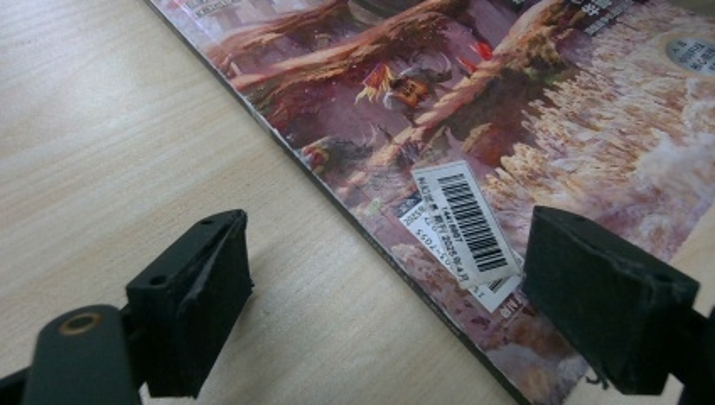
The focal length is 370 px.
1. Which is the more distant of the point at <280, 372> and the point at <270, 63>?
point at <270, 63>
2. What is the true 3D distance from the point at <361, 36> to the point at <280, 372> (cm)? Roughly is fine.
13
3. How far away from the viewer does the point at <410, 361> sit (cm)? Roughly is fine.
9
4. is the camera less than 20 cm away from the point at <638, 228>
Yep.
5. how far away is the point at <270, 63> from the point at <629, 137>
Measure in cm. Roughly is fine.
13
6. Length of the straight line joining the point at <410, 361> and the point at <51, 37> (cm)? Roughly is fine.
19
